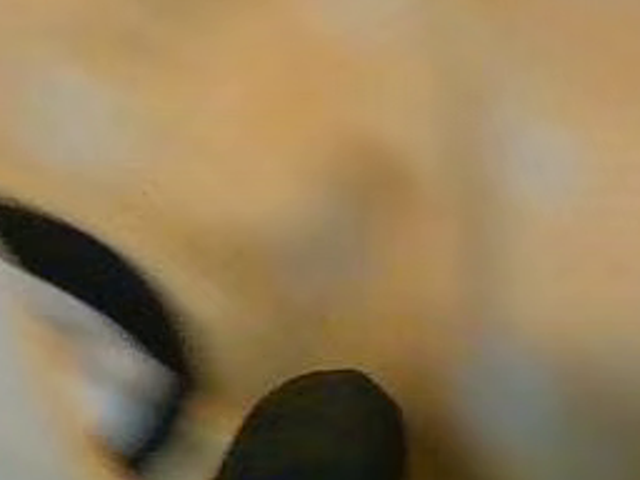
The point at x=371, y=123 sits 9.8 cm from the camera.
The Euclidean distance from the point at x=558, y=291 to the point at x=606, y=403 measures 1.2 cm.
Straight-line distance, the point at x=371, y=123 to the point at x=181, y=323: 2.7 cm.
